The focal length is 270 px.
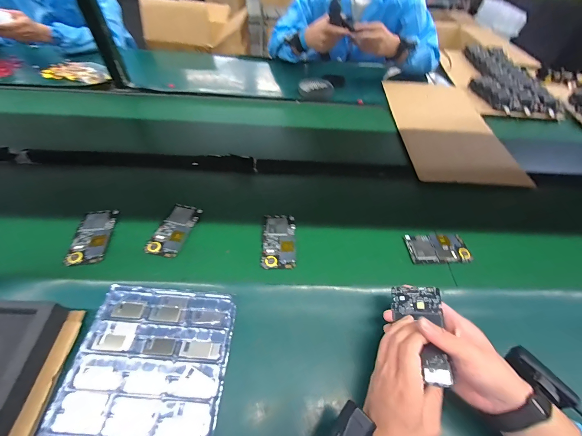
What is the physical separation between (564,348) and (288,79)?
1160mm

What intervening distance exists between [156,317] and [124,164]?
0.415 metres

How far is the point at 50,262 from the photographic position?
476mm

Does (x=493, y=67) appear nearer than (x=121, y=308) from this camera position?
No

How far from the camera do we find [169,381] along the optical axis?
0.367 m

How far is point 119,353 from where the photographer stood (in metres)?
0.388

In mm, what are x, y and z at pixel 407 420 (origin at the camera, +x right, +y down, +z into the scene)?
(127, 221, 288)

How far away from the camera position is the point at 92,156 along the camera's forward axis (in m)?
0.670

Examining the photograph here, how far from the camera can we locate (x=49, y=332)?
380 millimetres

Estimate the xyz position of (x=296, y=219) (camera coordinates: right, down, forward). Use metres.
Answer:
(0.014, 0.004, 0.687)

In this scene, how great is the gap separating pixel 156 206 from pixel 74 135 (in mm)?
402

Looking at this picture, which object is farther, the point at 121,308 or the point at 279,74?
the point at 279,74

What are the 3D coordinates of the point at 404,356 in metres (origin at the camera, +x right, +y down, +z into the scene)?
(0.136, 0.166, 0.317)

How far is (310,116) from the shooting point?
886 millimetres

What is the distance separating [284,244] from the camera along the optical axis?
52.5 cm

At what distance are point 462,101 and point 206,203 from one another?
37.22 inches

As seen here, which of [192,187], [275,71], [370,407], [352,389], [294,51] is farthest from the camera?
[275,71]

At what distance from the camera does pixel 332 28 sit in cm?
84.5

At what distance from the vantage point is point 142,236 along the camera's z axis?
0.533 metres

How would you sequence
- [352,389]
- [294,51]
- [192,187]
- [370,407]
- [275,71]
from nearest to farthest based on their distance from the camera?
[370,407], [352,389], [192,187], [294,51], [275,71]

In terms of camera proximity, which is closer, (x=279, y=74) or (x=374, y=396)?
(x=374, y=396)

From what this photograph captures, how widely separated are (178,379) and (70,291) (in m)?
0.235

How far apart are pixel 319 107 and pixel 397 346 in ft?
2.467
